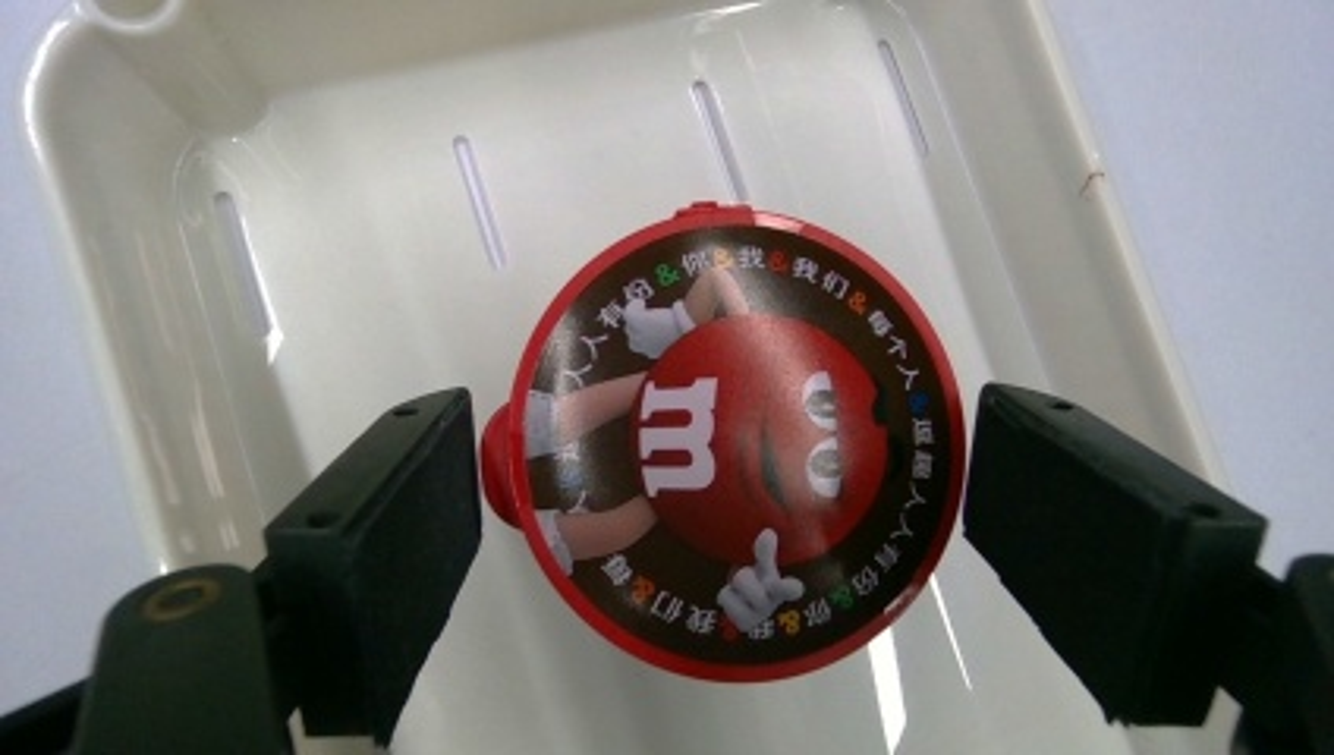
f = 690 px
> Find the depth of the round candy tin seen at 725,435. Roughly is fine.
Looking through the camera, the round candy tin seen at 725,435 is about 0.08 metres away.
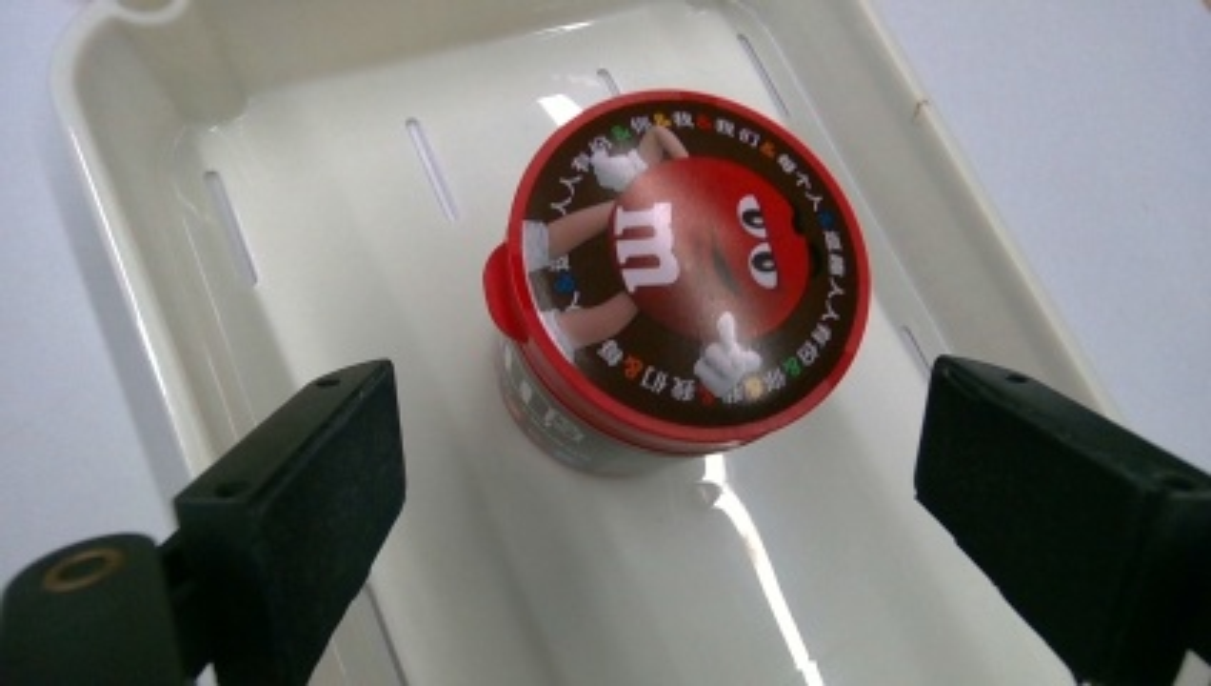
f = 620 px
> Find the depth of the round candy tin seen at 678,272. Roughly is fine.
Looking through the camera, the round candy tin seen at 678,272 is about 0.10 metres away.
